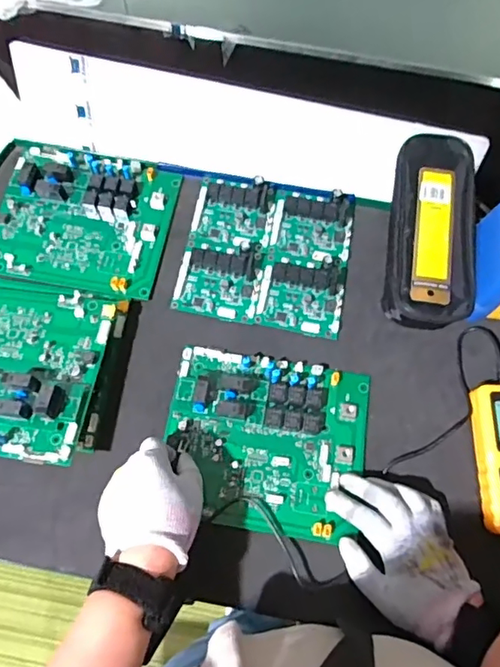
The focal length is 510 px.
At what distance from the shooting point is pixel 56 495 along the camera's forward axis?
49.8 centimetres

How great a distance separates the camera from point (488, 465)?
0.50 m

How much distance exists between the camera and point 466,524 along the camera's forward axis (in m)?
0.50

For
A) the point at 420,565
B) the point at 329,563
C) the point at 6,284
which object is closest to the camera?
the point at 420,565

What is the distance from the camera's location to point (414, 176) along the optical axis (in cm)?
58.8

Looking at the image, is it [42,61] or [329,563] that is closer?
[329,563]

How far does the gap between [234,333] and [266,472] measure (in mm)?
151

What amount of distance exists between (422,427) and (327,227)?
0.25 meters

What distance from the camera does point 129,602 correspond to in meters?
0.36

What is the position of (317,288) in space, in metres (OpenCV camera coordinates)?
(0.076, -0.051, 0.580)

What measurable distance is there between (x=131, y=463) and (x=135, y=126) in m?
0.71

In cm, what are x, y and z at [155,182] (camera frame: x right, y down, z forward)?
(-11.6, -18.4, 62.5)

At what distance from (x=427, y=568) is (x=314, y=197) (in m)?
0.42

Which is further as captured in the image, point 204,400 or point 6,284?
point 6,284

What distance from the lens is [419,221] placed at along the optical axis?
0.57 m

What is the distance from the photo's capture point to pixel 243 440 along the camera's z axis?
51.7cm

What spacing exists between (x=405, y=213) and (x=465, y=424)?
240 mm

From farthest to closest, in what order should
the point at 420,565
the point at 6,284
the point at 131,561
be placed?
the point at 6,284 > the point at 420,565 > the point at 131,561

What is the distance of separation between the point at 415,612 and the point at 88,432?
1.119 feet

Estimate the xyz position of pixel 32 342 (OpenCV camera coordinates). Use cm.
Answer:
(-22.1, 0.9, 52.1)

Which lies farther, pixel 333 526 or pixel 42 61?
pixel 42 61

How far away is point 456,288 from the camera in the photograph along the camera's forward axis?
54.6cm

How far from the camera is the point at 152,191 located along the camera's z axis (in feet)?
2.03
